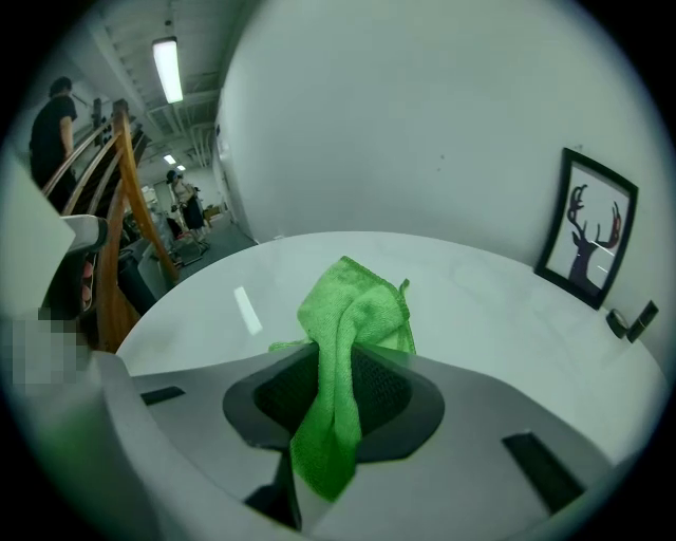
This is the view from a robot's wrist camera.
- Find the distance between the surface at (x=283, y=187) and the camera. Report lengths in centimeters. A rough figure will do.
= 78
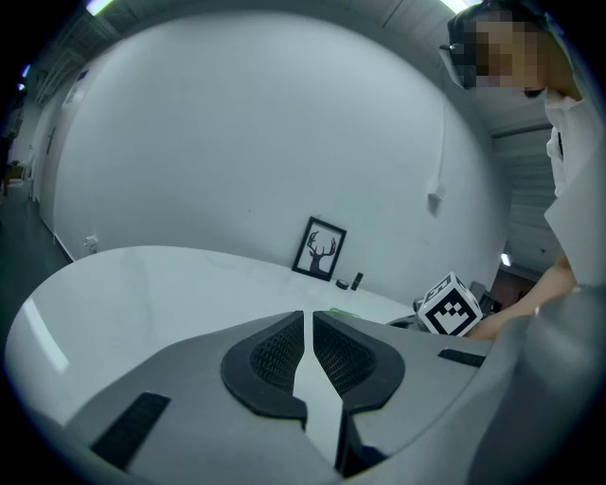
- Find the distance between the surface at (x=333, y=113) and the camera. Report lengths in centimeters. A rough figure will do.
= 45
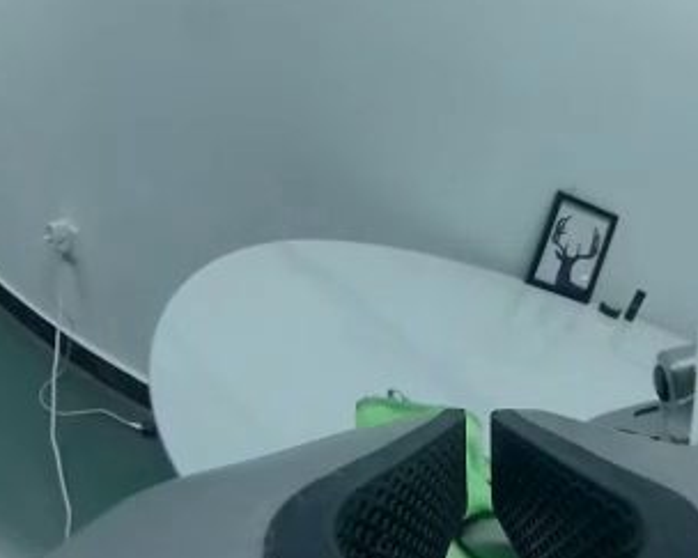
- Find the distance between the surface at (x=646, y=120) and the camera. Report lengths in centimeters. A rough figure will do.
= 49
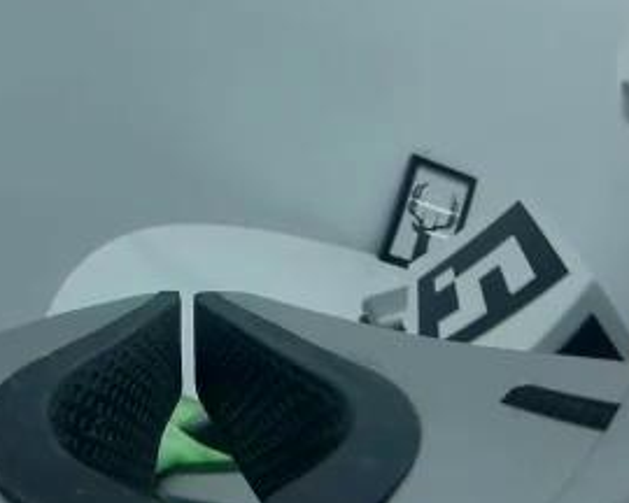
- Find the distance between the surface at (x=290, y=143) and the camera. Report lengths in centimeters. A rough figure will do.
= 65
